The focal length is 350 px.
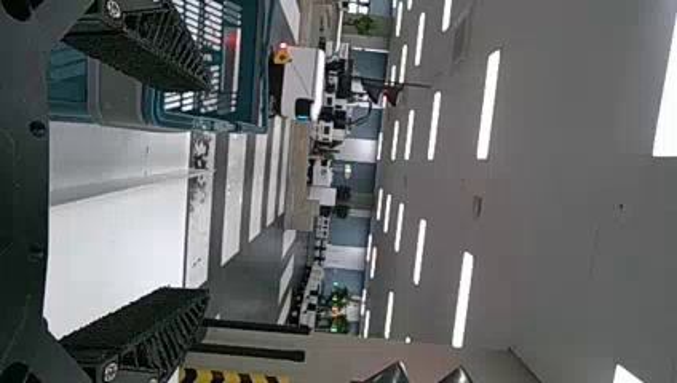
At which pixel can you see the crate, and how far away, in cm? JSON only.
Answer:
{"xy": [118, 101], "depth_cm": 21.0}

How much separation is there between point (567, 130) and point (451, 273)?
2.77 metres

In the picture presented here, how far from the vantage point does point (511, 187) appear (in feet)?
11.13

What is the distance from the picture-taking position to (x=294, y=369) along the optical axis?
99.11 inches

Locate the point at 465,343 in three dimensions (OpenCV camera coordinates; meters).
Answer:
(1.503, 1.832, 4.083)

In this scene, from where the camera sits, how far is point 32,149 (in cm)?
12.4

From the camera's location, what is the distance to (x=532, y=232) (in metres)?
2.94

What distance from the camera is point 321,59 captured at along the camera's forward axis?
12.039 ft

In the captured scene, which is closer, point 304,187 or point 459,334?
point 459,334

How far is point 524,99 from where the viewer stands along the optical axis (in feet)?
10.88

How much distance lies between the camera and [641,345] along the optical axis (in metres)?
1.82

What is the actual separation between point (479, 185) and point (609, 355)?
2.37m

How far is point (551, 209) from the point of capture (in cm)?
270.7

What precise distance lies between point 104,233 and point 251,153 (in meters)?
3.54

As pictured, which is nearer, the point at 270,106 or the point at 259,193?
the point at 270,106

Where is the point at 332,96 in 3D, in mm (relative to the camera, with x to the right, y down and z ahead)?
(-151, -2468, 9153)

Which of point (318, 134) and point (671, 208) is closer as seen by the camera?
point (671, 208)

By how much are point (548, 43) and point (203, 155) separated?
303.8 cm
